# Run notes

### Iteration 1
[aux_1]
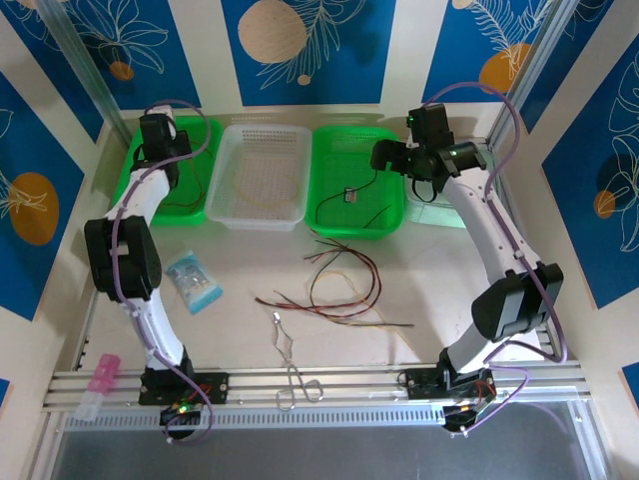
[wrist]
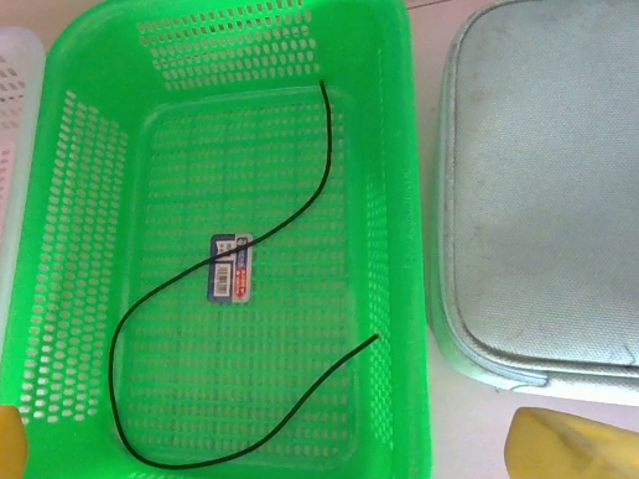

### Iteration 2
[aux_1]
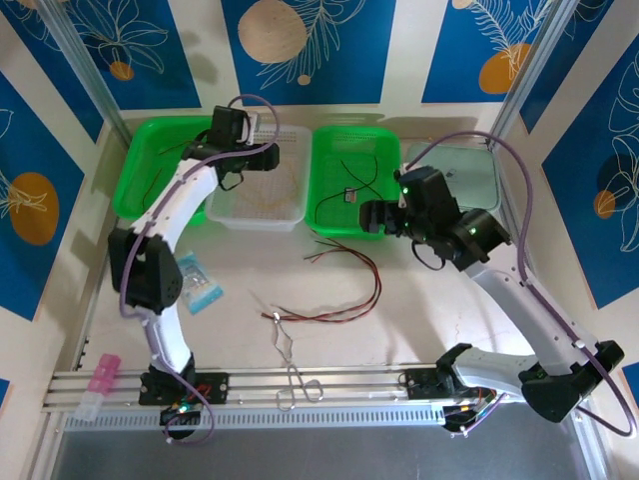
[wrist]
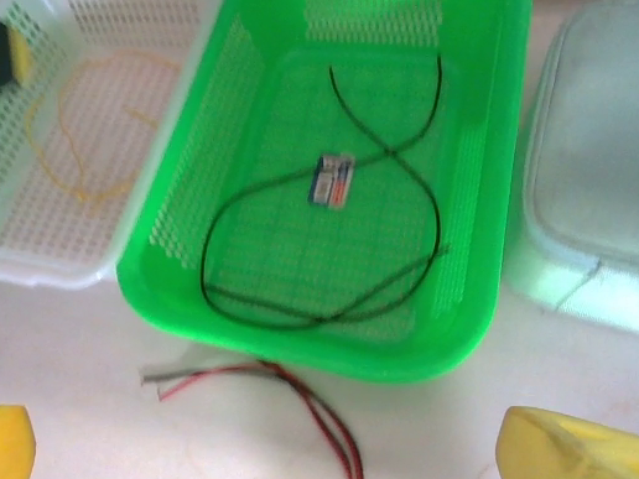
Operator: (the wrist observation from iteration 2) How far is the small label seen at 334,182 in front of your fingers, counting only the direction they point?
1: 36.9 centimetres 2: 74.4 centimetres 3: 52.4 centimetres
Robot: 1: 36.9 centimetres
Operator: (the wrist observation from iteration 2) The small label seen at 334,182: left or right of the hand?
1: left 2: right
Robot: 2: right
